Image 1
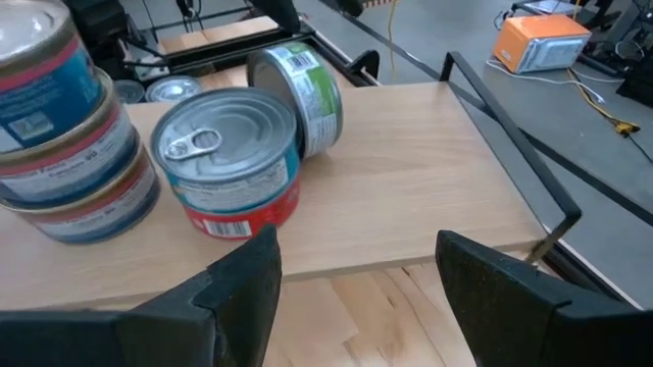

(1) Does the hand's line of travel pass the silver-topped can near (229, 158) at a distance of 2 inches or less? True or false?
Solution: false
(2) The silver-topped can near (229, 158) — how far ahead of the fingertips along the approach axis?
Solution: 3.3 inches
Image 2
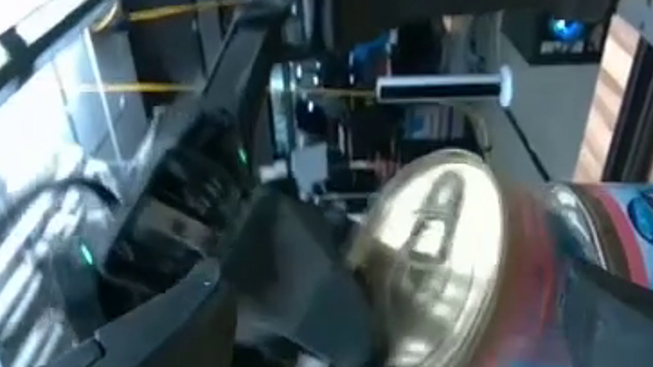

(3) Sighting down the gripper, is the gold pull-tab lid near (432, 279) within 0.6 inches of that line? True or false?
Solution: false
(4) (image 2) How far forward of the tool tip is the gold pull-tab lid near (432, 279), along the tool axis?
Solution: 2.2 inches
